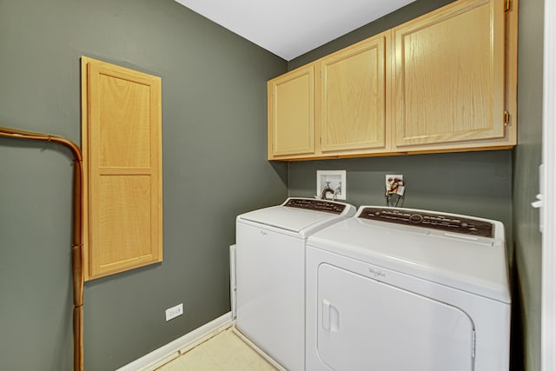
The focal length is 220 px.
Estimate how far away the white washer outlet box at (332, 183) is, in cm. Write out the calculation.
Edge pixels: (316, 185), (346, 185)
Physical size ≈ 28.5 cm
Apparent size = 346 − 316 = 30 px
Depth = focal length × physical size / apparent size = 220 × 28.5 / 30 = 209.0 cm
